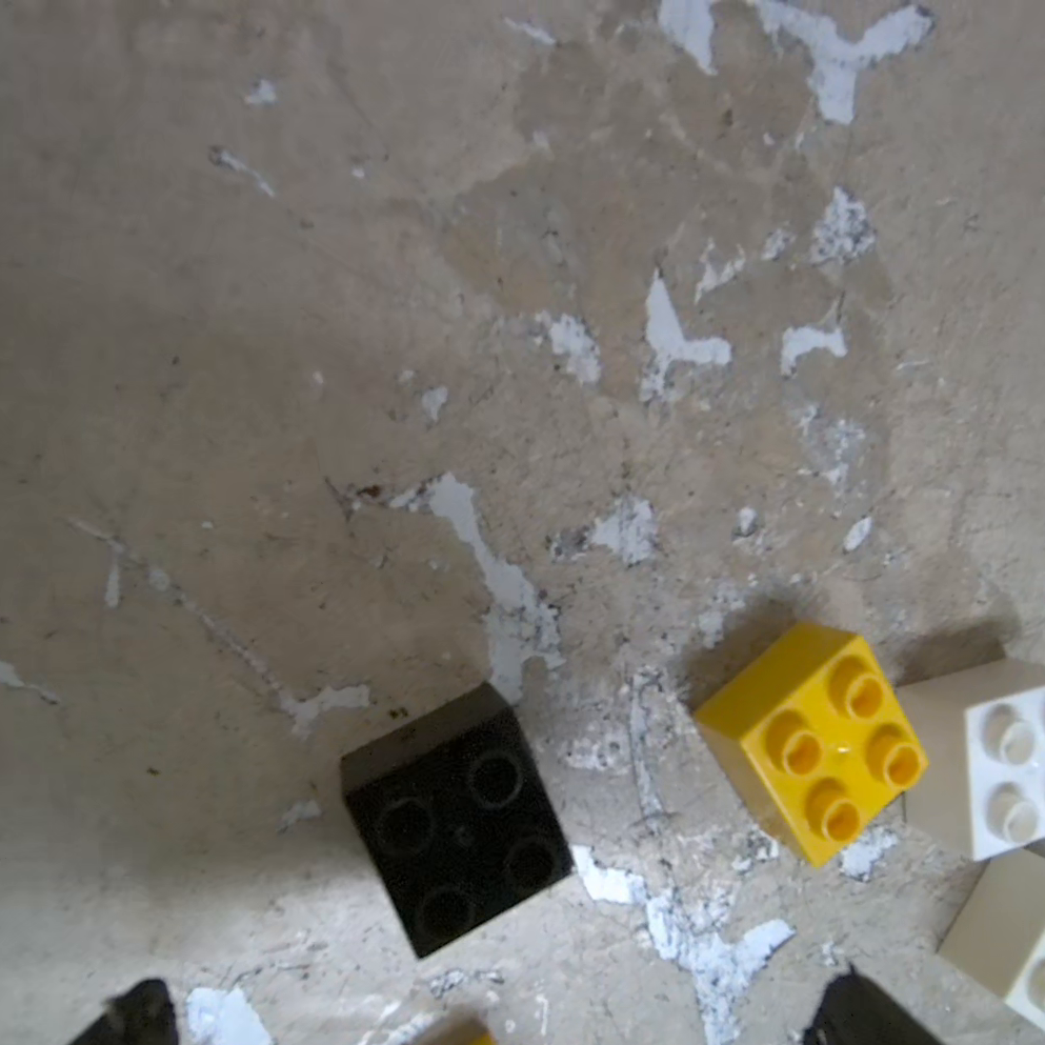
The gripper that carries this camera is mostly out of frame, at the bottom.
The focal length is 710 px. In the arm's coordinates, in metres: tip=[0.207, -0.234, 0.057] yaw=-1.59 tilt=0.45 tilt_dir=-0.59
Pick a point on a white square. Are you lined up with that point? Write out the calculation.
White square: at (1041, 940)
Going straight down, the gripper lands at: (471, 918)
Error right in the picture: about 0.129 m
Error up in the picture: about -0.024 m
Picture right, in the arm's axes = (cos(yaw), sin(yaw)) = (cos(-1.59), sin(-1.59)) = (-0.019, -1.000)
Picture up, in the arm's axes = (-sin(yaw), cos(yaw)) = (1.000, -0.019)
Move = error right * picture right + error up * picture up = 0.129 * (-0.019, -1.000) + (-0.024) * (1.000, -0.019) = (-0.026, -0.129) m
New position = tip + move = (0.207, -0.234) + (-0.026, -0.129) = (0.181, -0.363) m
Length of the move = sqrt((-0.026)^2 + (-0.129)^2) = 0.132 m
Lined up (within 0.02 m)? 0.132 >= 0.02, so no
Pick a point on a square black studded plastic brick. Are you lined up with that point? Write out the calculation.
Square black studded plastic brick: at (445, 796)
Going straight down, the gripper lands at: (471, 918)
Error right in the picture: about -0.004 m
Error up in the picture: about 0.021 m
Picture right, in the arm's axes = (cos(yaw), sin(yaw)) = (cos(-1.59), sin(-1.59)) = (-0.019, -1.000)
Picture up, in the arm's axes = (-sin(yaw), cos(yaw)) = (1.000, -0.019)
Move = error right * picture right + error up * picture up = -0.004 * (-0.019, -1.000) + 0.021 * (1.000, -0.019) = (0.021, 0.004) m
New position = tip + move = (0.207, -0.234) + (0.021, 0.004) = (0.228, -0.230) m
Length of the move = sqrt(0.021^2 + 0.004^2) = 0.021 m
Lined up (within 0.02 m)? 0.021 >= 0.02, so no
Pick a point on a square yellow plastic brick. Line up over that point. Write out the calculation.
Square yellow plastic brick: at (817, 747)
Going straight down, the gripper lands at: (471, 918)
Error right in the picture: about 0.066 m
Error up in the picture: about 0.024 m
Picture right, in the arm's axes = (cos(yaw), sin(yaw)) = (cos(-1.59), sin(-1.59)) = (-0.019, -1.000)
Picture up, in the arm's axes = (-sin(yaw), cos(yaw)) = (1.000, -0.019)
Move = error right * picture right + error up * picture up = 0.066 * (-0.019, -1.000) + 0.024 * (1.000, -0.019) = (0.023, -0.066) m
New position = tip + move = (0.207, -0.234) + (0.023, -0.066) = (0.230, -0.300) m
Length of the move = sqrt(0.023^2 + (-0.066)^2) = 0.070 m
Lined up to begin with (within 0.02 m)? 0.070 >= 0.02, so no
